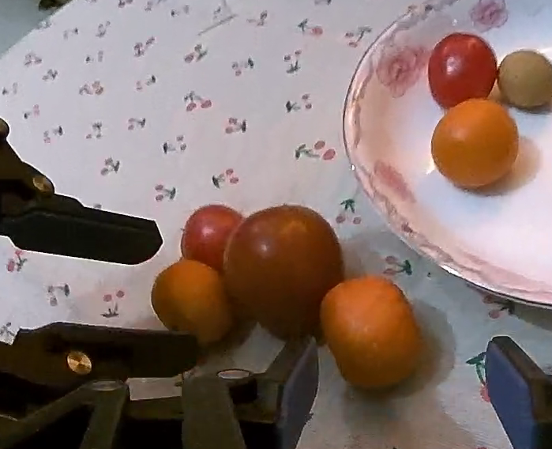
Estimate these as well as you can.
I want to know how far the spot at (x=118, y=131) is from the camera. Give it in cm. No need to be exact.
Answer:
31 cm
Farther one, the spot at (x=294, y=120) or the spot at (x=415, y=274)?
Answer:
The spot at (x=294, y=120)
Depth estimate for the spot at (x=485, y=157), please. Give it in cm. No need to be exact.
Answer:
20 cm
The spot at (x=118, y=131) is how far from the spot at (x=415, y=274), in cm? No need to be exact.
Answer:
18 cm
Let me know the depth of the spot at (x=152, y=411). Give it in cm. No need to be exact.
Answer:
10 cm
What is the depth value of the spot at (x=204, y=235), in cm? No need to be exact.
Answer:
22 cm
please estimate depth for the spot at (x=211, y=401)
Give it in cm. No need to be exact.
Answer:
10 cm
